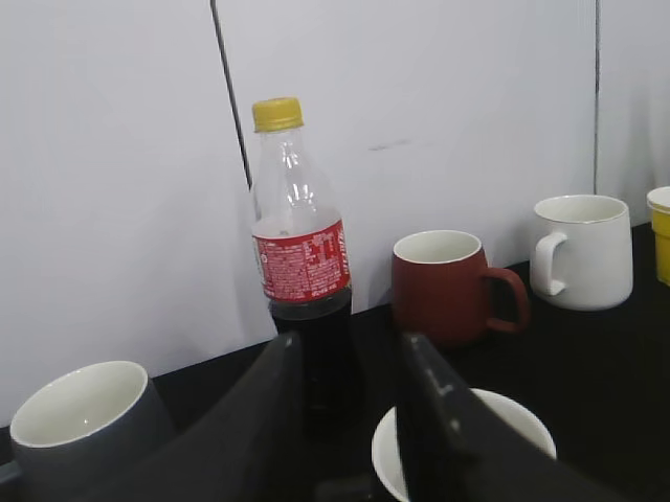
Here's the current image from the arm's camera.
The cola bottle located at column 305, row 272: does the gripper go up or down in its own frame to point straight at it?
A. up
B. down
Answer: B
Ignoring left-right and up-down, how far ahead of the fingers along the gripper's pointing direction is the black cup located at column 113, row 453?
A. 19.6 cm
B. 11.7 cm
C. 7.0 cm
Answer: B
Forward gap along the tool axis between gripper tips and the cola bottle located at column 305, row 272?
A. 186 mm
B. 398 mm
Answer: A
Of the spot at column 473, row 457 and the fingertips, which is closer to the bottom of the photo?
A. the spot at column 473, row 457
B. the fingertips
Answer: A
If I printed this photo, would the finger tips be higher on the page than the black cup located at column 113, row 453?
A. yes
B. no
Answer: A
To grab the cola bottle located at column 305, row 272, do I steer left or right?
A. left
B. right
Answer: A
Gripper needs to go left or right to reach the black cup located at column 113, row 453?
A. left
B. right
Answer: A
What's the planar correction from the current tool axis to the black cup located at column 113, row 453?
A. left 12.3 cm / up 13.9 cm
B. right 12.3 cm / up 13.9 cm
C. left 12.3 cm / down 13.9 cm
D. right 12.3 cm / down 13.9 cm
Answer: C
